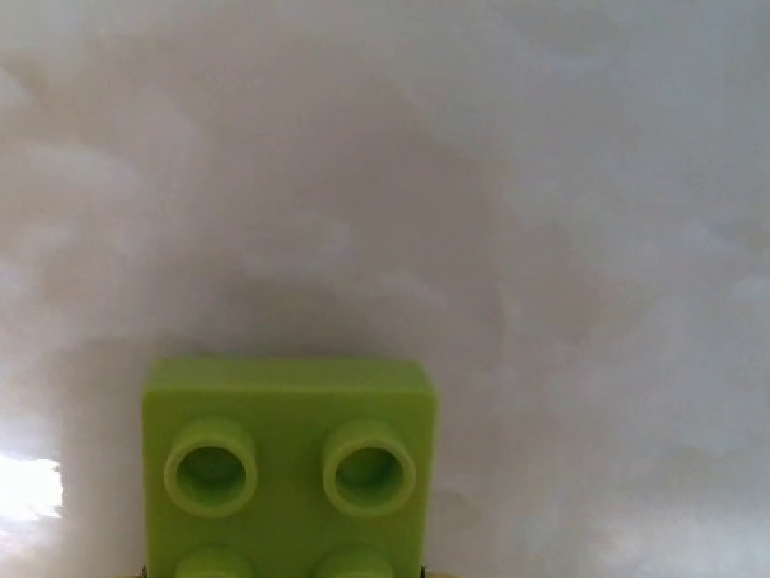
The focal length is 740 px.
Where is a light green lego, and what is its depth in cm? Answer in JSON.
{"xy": [286, 467], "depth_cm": 7.8}
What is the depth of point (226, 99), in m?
0.08
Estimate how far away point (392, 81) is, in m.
0.08
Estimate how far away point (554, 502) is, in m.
0.10
